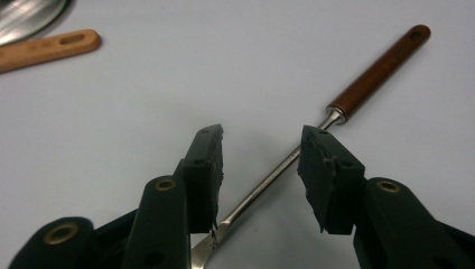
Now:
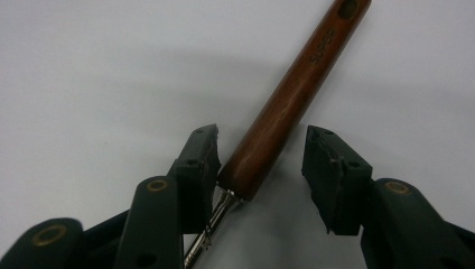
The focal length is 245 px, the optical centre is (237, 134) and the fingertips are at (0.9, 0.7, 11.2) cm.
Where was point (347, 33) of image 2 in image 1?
[414, 49]
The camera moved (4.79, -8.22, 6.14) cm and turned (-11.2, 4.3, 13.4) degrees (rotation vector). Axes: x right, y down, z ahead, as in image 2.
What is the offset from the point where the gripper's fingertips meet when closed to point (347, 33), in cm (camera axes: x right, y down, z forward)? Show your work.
In image 1: (414, 49)
Lens distortion: small
Corrected for the turn = (414, 49) rotated by (11.2, -4.3, -13.4) degrees = (374, -44)
Shift in y = -44 − 33 = -77 px
Pixels from centre = -44 − 134 = -178 px
Depth = (focal length × move down − pixels from centre × move ahead) ÷ shift = (245 × (-8.22) − (-178) × 6.14) ÷ (-77) = (-2013.9 − (-1092.92)) ÷ (-77) = -920.98 ÷ (-77) = 12.0 cm
Right of the camera = (x − centre x) × depth ÷ focal length = (347 − 237) × 12.0 ÷ 245 = 5.4 cm
Down from the camera = (y − centre y) × depth ÷ focal length = (33 − 134) × 12.0 ÷ 245 = -4.9 cm
From the fingertips = (right, down, depth) − fingertips = (5.4, -4.9, 12.0) − (0.9, 0.7, 11.2) = (4.5, -5.6, 0.8) cm
Between the fingers? no
